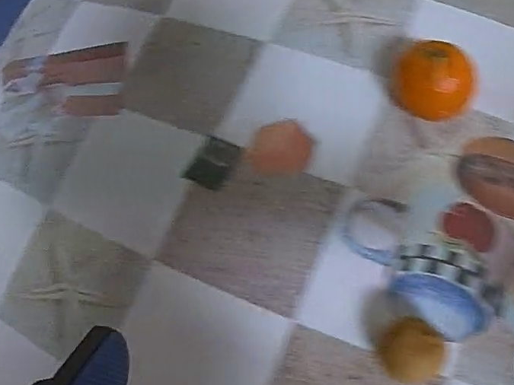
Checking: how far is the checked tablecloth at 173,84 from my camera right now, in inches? about 9.0 in
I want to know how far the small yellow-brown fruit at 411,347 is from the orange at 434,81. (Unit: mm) about 109 mm
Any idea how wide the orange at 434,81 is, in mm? about 39 mm
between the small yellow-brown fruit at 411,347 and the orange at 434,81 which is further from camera the orange
